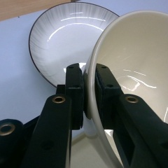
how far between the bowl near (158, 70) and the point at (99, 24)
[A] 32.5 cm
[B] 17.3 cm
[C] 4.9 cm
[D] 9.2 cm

B

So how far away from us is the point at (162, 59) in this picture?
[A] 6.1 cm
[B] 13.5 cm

B

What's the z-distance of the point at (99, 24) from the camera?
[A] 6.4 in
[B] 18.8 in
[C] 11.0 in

C

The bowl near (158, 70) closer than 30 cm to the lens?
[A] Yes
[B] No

A

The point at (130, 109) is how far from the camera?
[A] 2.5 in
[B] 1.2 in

A

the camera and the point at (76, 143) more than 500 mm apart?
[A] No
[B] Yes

A

